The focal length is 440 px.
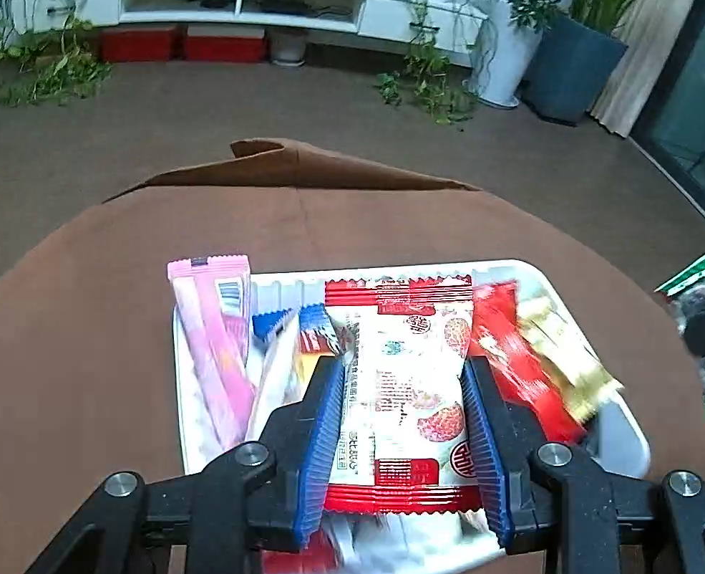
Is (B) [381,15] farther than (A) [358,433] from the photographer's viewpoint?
Yes

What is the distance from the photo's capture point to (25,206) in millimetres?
1007

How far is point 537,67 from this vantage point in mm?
1959

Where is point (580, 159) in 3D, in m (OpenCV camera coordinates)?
(1.076, -0.601, 1.846)

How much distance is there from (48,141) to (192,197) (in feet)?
4.30

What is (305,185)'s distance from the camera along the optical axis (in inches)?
16.63

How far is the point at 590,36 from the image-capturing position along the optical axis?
166.6 centimetres

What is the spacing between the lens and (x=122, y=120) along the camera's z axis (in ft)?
4.49

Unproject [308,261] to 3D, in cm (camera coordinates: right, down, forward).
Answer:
(-3.6, -2.1, 36.3)

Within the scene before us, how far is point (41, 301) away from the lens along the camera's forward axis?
11.11 inches

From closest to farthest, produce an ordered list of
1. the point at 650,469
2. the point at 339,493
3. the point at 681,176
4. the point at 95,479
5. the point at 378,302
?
the point at 339,493
the point at 378,302
the point at 95,479
the point at 650,469
the point at 681,176

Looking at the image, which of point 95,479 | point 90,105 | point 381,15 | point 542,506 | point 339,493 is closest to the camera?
point 542,506

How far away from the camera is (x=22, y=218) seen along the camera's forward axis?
3.214ft

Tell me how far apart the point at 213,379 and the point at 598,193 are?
185.3 cm

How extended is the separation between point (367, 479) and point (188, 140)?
144.7 cm

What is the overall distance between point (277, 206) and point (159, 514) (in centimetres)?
35.4

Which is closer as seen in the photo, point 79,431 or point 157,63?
point 79,431

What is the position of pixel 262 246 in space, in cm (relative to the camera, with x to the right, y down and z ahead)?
(-7.6, -3.3, 36.4)

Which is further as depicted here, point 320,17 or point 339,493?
point 320,17

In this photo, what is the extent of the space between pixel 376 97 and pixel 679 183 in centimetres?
190.4

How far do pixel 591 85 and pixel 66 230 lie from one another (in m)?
2.42

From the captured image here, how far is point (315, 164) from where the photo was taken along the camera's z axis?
410 millimetres

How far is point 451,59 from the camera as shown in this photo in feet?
6.46
